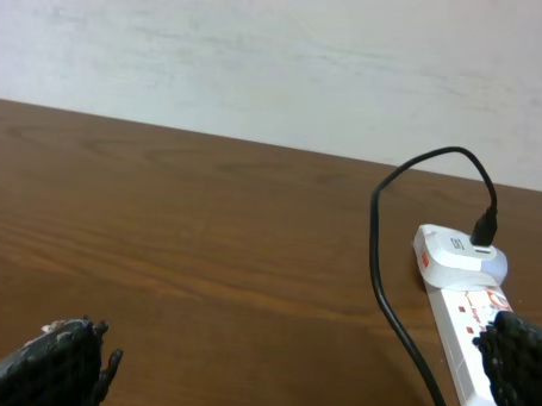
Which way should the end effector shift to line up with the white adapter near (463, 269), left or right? right
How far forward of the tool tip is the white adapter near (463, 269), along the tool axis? 20.7 centimeters
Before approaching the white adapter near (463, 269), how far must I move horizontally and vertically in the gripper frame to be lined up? 15.1 centimeters to the right, 10.8 centimeters down
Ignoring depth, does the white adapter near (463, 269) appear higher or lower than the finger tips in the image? higher
